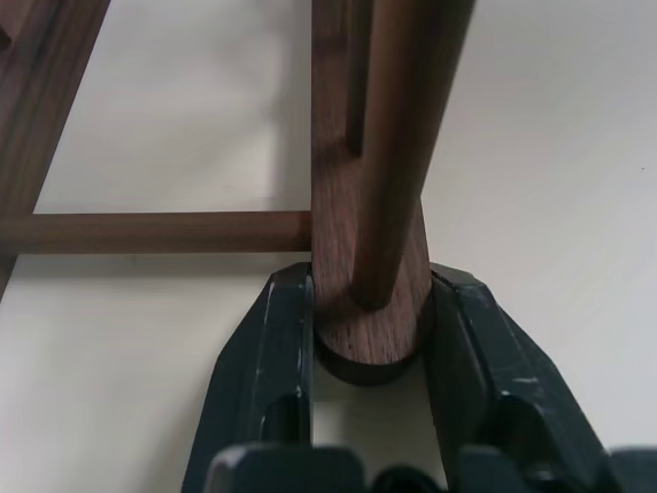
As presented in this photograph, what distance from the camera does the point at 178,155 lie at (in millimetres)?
139

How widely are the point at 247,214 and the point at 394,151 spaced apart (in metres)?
0.05

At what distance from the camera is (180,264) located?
0.364ft

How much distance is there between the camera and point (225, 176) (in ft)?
0.44

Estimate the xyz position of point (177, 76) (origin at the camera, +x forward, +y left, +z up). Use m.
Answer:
(0.156, 0.053, 0.059)

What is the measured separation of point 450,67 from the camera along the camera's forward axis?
0.153 feet

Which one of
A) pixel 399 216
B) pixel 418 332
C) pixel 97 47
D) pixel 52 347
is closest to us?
pixel 399 216

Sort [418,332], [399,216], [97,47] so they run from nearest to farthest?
[399,216] → [418,332] → [97,47]

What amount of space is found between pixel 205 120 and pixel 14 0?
0.234 ft

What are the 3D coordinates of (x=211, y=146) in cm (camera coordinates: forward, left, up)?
(13.9, 3.6, 3.1)

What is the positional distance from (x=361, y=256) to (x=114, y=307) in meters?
0.08

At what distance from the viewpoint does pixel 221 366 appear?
0.07 m

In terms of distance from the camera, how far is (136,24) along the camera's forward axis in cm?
17.0

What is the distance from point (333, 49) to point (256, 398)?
9.3 centimetres

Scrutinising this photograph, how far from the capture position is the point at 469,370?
2.70 inches

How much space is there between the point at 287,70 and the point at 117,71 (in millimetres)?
62

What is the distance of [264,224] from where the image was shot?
10.1 centimetres

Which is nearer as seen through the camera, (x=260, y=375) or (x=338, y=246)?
(x=260, y=375)

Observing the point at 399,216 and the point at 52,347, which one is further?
the point at 52,347

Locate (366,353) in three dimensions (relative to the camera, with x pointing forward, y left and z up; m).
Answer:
(0.081, -0.007, -0.019)

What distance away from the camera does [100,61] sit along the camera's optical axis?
16.2cm

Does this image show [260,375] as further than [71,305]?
No

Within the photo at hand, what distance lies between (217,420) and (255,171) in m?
0.09
